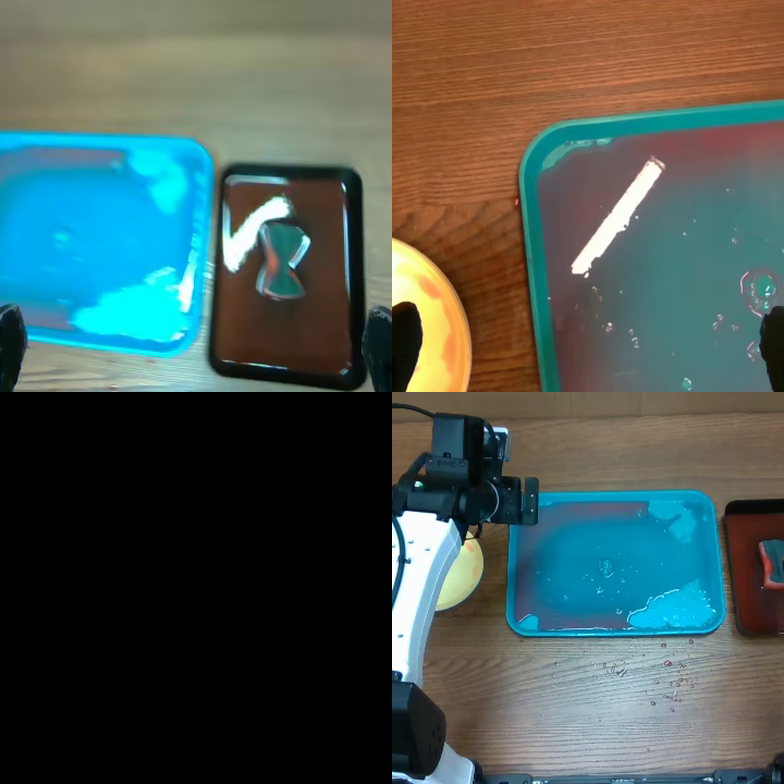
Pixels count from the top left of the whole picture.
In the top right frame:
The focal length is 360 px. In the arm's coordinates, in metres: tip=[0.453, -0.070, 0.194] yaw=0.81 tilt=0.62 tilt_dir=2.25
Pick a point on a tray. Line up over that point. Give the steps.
Tray: pixel (528, 186)
Where the gripper would land: (568, 276)
Gap right in the picture ≈ -0.034 m
Gap up in the picture ≈ 0.071 m
Picture right, in the arm's axes = (cos(yaw), sin(yaw)) = (cos(0.81), sin(0.81)) = (0.689, 0.724)
Picture up, in the arm's axes = (-sin(yaw), cos(yaw)) = (-0.724, 0.689)
Move = gap right · picture right + gap up · picture up = -0.034 · (0.689, 0.724) + 0.071 · (-0.724, 0.689) = (-0.075, 0.024) m
New position = tip + move = (0.453, -0.070) + (-0.075, 0.024) = (0.378, -0.046) m
Length of the move = √((-0.075)² + 0.024²) = 0.079 m
Lined up before the move (within 0.02 m)? 0.079 ≥ 0.02, so no
